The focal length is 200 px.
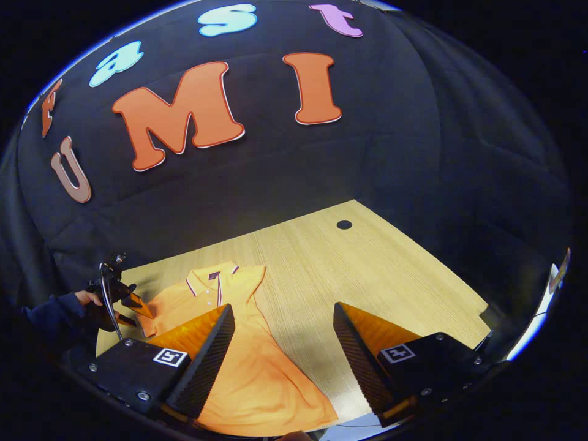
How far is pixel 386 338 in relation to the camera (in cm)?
8.3

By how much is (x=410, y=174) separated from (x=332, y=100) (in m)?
0.47

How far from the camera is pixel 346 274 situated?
441 mm

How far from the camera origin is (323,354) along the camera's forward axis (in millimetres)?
266

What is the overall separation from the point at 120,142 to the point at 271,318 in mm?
665

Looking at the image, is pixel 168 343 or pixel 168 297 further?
pixel 168 297

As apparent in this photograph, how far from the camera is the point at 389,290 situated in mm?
368

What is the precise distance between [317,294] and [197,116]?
22.97 inches

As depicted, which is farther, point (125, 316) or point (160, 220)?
point (160, 220)

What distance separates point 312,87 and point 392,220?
705 mm

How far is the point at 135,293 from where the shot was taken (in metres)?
0.45

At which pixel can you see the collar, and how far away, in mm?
(212,278), 492 mm

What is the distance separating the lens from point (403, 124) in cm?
57.0

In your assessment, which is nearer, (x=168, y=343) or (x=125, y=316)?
(x=168, y=343)

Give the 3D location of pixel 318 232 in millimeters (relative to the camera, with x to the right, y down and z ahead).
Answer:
(79, 43, 622)

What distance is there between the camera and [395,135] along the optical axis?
1.957 feet

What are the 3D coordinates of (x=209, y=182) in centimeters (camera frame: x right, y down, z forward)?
(-24.6, -12.8, 53.5)

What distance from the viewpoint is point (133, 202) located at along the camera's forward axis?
18.55 inches

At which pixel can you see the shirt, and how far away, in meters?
(258, 373), 0.238 meters
